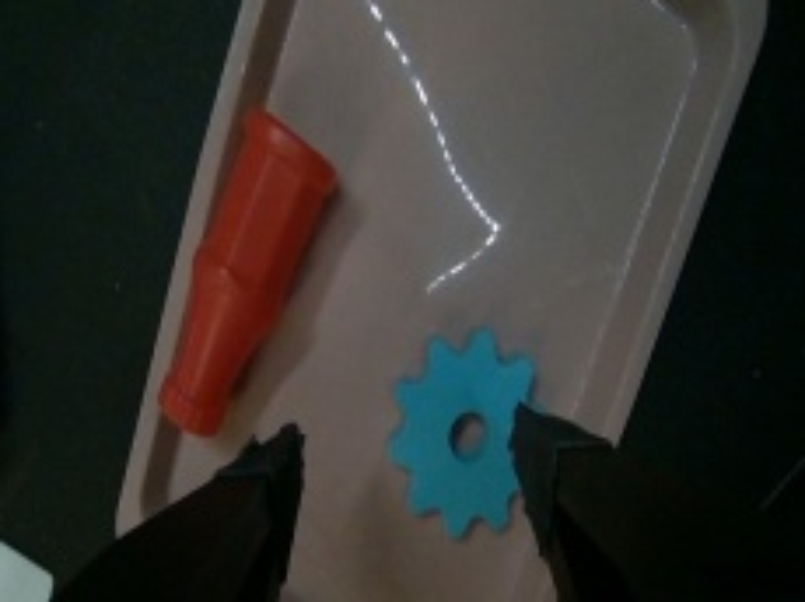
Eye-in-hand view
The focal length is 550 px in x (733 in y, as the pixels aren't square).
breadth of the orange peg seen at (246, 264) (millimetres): 28
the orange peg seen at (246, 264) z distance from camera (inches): 6
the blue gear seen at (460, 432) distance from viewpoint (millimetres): 191
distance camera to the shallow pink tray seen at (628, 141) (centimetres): 18
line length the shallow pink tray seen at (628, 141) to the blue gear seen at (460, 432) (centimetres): 9
